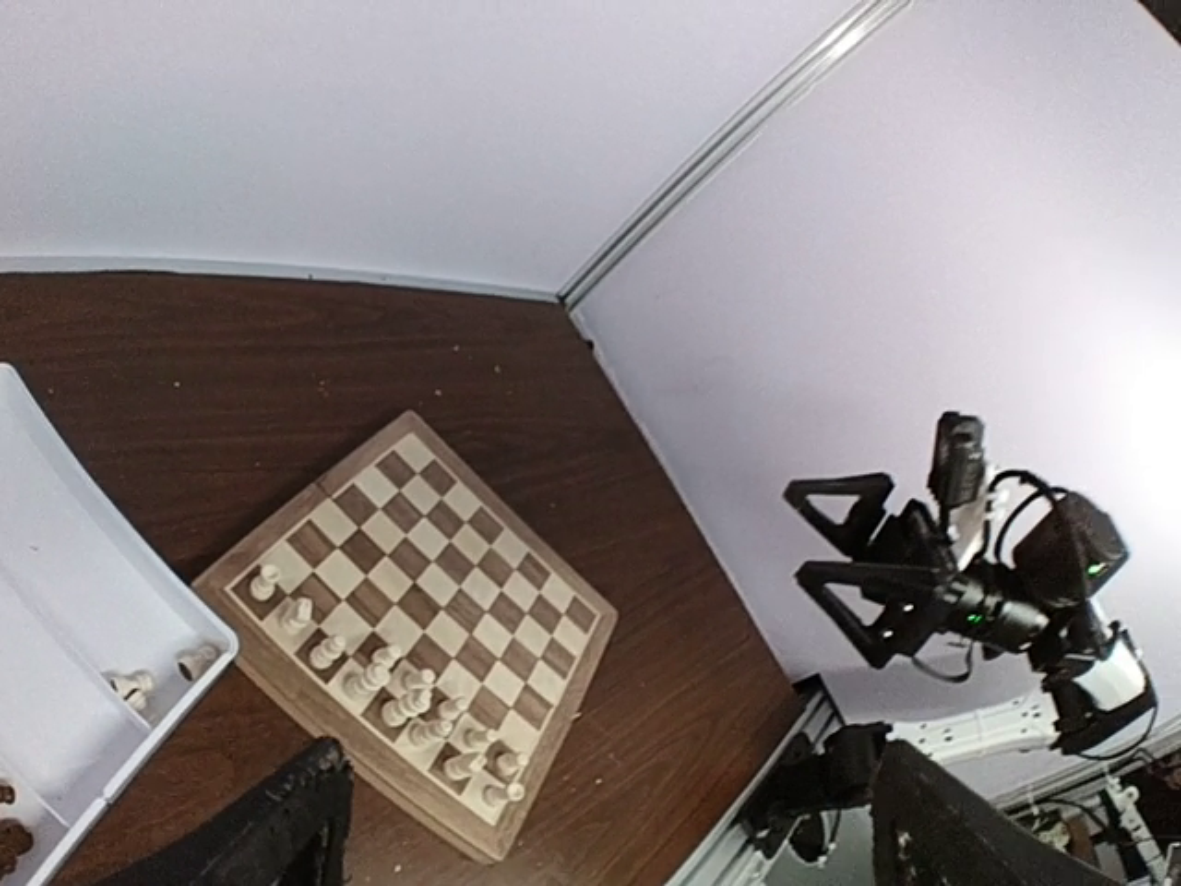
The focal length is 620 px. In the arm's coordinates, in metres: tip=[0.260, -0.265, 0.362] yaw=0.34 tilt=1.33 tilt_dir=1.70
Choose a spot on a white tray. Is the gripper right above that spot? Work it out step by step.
White tray: pixel (93, 608)
Where the gripper would land: (239, 872)
Gap right in the image ≈ -0.147 m
Gap up in the image ≈ 0.120 m
Image right, in the arm's axes = (cos(yaw), sin(yaw)) = (cos(0.34), sin(0.34)) = (0.943, 0.333)
Image up, in the arm's axes = (-sin(yaw), cos(yaw)) = (-0.333, 0.943)
Move = gap right · image right + gap up · image up = -0.147 · (0.943, 0.333) + 0.120 · (-0.333, 0.943) = (-0.179, 0.064) m
New position = tip + move = (0.260, -0.265) + (-0.179, 0.064) = (0.081, -0.201) m
Distance to move = √((-0.179)² + 0.064²) = 0.190 m
Lined up (within 0.02 m)? 0.190 ≥ 0.02, so no
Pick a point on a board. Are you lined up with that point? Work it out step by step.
Board: pixel (408, 554)
Where the gripper would land: (239, 872)
Gap right in the image ≈ 0.052 m
Gap up in the image ≈ 0.269 m
Image right, in the arm's axes = (cos(yaw), sin(yaw)) = (cos(0.34), sin(0.34)) = (0.943, 0.333)
Image up, in the arm's axes = (-sin(yaw), cos(yaw)) = (-0.333, 0.943)
Move = gap right · image right + gap up · image up = 0.052 · (0.943, 0.333) + 0.269 · (-0.333, 0.943) = (-0.041, 0.271) m
New position = tip + move = (0.260, -0.265) + (-0.041, 0.271) = (0.219, 0.006) m
Distance to move = √((-0.041)² + 0.271²) = 0.274 m
Lined up (within 0.02 m)? 0.274 ≥ 0.02, so no
